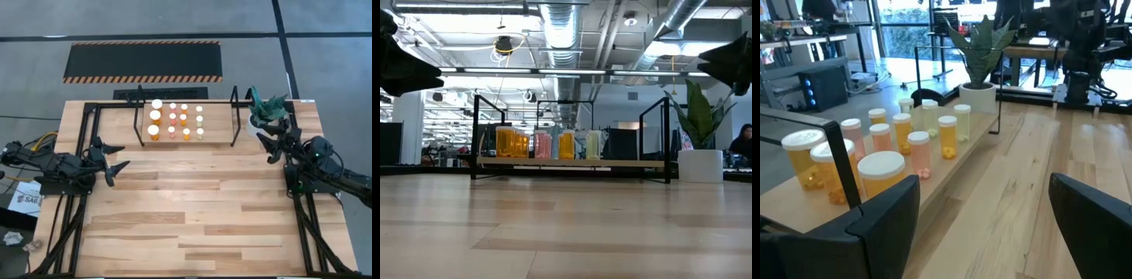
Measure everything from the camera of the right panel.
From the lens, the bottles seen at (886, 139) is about 35 centimetres away.
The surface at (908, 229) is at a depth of 9 centimetres.
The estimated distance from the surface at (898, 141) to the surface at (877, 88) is 345 centimetres.
